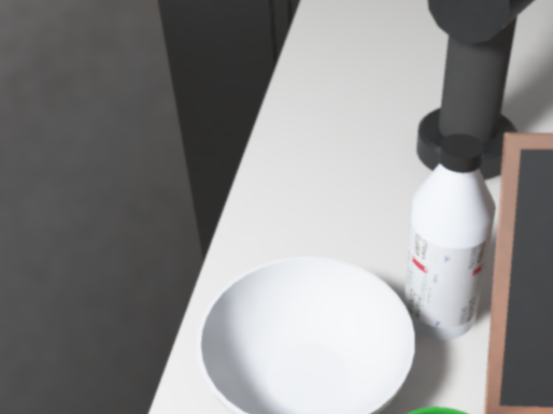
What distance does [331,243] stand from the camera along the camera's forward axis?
0.661m

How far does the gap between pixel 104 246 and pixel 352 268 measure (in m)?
0.757

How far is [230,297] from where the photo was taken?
0.554 m

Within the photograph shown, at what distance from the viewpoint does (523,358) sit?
1.575 feet

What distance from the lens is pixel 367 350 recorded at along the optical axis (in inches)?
21.62

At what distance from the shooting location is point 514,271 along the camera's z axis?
460mm

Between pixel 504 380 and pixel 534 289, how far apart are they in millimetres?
72

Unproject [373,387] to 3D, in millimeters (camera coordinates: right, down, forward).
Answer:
(74, 136, 521)

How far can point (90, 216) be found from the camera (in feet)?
3.790

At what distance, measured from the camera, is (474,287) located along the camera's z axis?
0.535 meters

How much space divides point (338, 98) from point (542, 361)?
18.38 inches

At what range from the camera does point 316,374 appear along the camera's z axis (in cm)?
54.4

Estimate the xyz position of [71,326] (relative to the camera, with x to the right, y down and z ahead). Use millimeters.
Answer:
(-331, 192, 1119)

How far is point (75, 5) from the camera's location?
3.421 feet

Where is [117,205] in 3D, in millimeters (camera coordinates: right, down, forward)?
(-291, -2, 1262)
